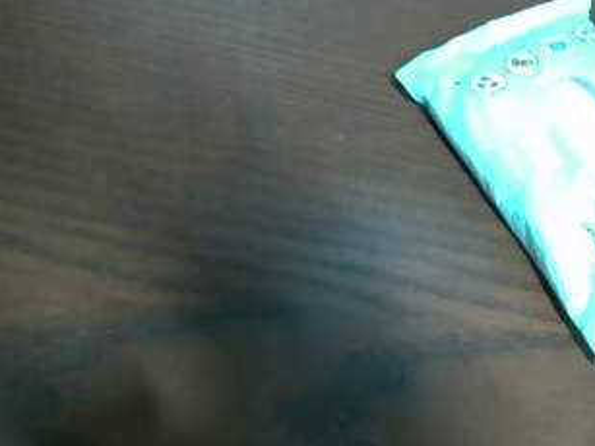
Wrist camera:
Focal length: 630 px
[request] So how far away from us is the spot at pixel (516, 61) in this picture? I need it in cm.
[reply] 22.5 cm
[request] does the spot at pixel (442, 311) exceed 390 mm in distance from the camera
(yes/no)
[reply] no
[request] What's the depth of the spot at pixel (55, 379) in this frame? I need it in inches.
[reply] 7.1 in
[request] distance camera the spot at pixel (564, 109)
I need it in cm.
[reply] 21.6 cm
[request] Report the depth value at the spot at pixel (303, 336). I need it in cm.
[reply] 19.6 cm
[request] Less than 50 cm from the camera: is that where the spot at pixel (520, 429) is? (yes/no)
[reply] yes
